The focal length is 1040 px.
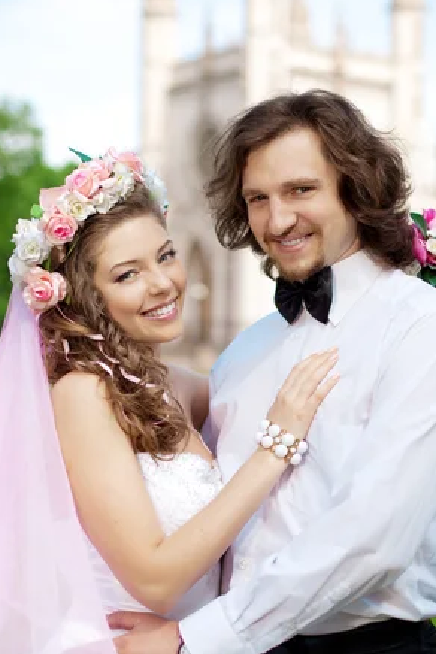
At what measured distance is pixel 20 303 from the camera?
3.12 metres

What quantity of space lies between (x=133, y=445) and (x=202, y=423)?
759 mm

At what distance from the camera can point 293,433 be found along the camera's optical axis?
266 cm

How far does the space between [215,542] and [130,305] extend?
2.54 feet

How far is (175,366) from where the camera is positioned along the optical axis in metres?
3.73

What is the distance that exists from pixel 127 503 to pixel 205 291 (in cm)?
4233

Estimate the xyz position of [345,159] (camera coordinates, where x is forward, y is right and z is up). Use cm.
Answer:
(286, 35, 46)

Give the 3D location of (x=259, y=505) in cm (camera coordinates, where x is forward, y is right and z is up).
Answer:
(265, 11, -46)

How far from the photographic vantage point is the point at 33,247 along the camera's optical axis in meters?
3.01

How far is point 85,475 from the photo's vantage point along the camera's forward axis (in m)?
2.74

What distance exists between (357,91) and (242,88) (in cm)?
595

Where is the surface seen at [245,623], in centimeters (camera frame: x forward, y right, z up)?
(248, 7, -71)

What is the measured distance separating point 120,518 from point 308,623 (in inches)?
21.6

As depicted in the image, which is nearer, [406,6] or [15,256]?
[15,256]

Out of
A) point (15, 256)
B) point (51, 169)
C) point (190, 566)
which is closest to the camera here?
point (190, 566)

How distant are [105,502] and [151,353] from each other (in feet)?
1.94

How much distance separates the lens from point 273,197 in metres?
2.89

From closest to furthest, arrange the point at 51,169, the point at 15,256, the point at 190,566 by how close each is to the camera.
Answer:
the point at 190,566 < the point at 15,256 < the point at 51,169

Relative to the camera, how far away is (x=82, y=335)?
2.98 metres

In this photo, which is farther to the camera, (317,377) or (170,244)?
(170,244)

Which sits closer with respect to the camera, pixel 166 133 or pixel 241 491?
pixel 241 491

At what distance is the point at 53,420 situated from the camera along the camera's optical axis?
2852mm

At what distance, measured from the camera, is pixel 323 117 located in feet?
9.38
